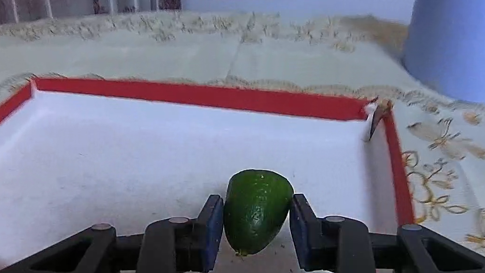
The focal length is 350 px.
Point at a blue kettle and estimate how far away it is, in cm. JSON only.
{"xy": [471, 43], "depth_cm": 30.9}
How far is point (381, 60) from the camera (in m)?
0.406
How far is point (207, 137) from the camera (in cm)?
26.4
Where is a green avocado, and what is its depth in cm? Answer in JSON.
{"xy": [257, 200], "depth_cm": 13.5}
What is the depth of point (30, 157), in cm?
24.1
